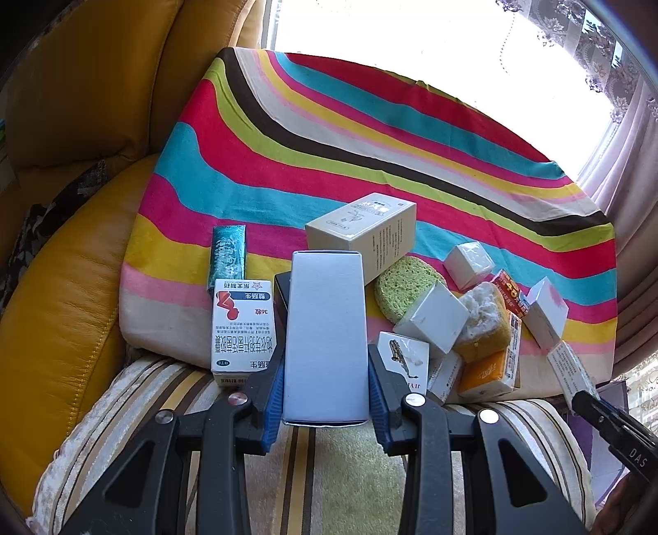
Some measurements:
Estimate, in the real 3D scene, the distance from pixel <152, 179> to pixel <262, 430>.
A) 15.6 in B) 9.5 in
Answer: B
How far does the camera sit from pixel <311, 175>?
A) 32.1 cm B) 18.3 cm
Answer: A
